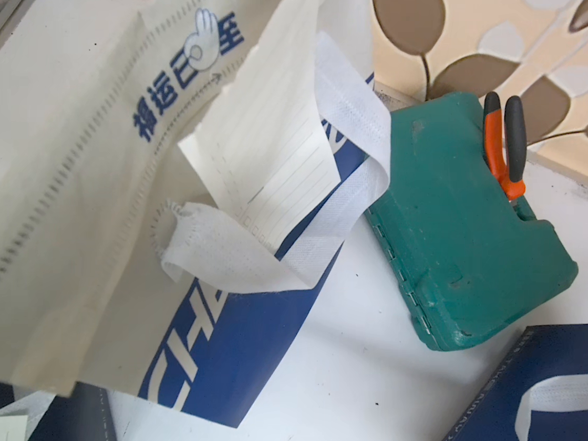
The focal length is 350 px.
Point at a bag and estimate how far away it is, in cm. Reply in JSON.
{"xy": [46, 303], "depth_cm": 8.3}
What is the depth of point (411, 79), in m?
0.464
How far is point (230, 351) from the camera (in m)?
0.193
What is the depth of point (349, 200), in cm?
23.7
